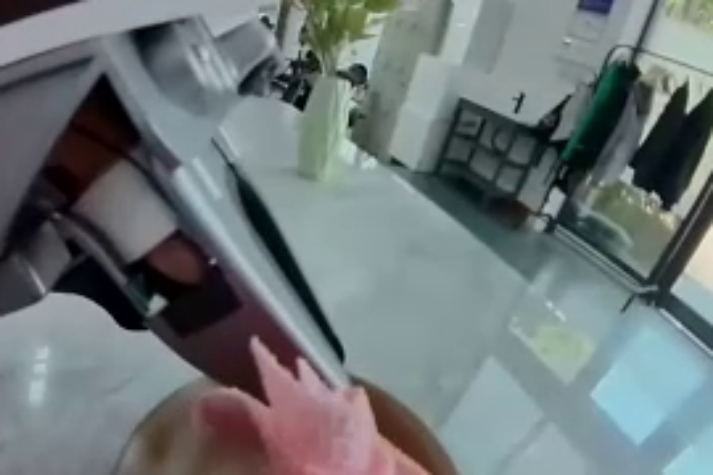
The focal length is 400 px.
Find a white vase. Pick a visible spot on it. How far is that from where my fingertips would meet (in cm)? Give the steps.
Where the fingertips would meet: pixel (323, 470), depth ≈ 10.7 cm
White vase: pixel (328, 104), depth ≈ 42.5 cm
Ahead = object depth - fingertip depth = 42.5 - 10.7 = 31.8 cm
Right of the fingertips ≈ -1.5 cm
Down from the fingertips ≈ -25.7 cm
Distance = sqrt(ahead^2 + right^2 + down^2) = sqrt(31.8^2 + (-1.5)^2 + (-25.7)^2) = 40.9 cm
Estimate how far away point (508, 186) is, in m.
3.07
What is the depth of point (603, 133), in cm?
217.7
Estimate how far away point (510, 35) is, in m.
2.87
